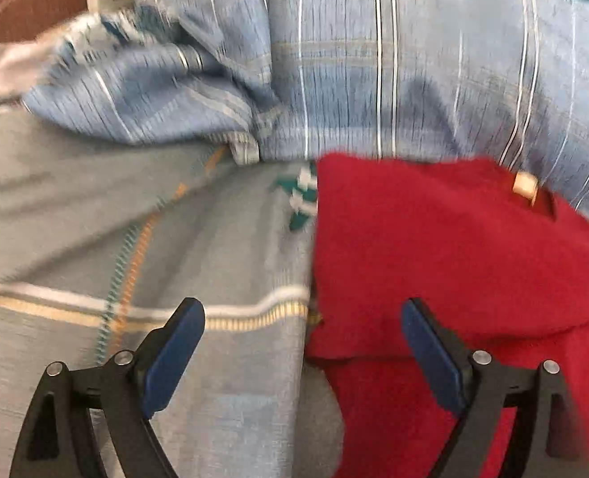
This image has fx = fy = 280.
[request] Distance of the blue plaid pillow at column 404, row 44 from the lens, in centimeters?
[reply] About 17.8cm.
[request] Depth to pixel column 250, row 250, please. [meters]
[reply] About 0.192m.
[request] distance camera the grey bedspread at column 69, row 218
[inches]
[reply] About 4.7in.
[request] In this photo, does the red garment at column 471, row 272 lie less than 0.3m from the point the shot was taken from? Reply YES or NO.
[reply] YES.
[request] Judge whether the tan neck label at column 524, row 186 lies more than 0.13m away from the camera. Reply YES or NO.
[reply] YES.
